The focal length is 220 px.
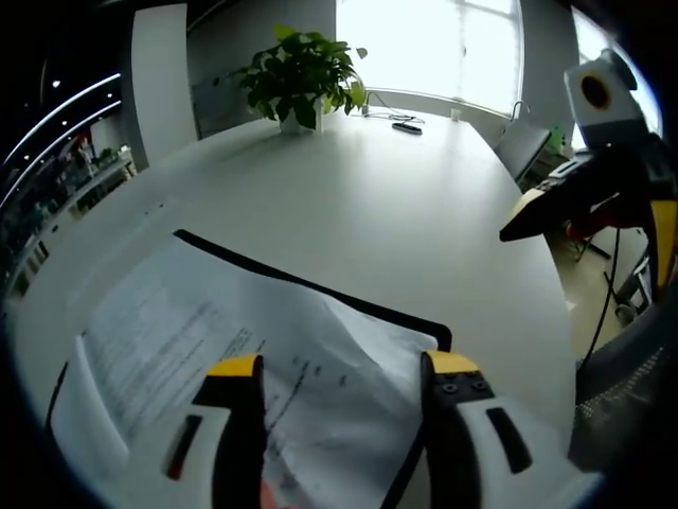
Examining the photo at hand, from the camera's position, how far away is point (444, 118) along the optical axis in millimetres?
1170

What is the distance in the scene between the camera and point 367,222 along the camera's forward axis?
23.5 cm

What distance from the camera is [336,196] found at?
0.914 ft

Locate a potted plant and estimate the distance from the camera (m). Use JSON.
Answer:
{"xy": [302, 74], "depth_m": 0.425}

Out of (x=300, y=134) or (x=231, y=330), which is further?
(x=300, y=134)

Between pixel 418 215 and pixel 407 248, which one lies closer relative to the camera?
pixel 407 248

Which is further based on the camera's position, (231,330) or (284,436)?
(231,330)

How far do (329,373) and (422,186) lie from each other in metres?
0.286

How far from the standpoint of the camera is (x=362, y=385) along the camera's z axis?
10.2cm

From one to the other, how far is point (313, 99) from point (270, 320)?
1.827ft

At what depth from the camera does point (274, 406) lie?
0.311ft

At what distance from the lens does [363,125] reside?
0.688 metres

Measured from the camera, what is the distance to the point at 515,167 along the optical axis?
56.4 centimetres

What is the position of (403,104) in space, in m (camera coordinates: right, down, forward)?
(0.563, -1.374, 1.656)

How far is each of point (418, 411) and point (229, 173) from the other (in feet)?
1.470

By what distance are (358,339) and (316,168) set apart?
31.2 cm

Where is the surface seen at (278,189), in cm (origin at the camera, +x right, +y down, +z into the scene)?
(-9.1, -9.3, 30.0)

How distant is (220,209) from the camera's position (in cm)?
26.7
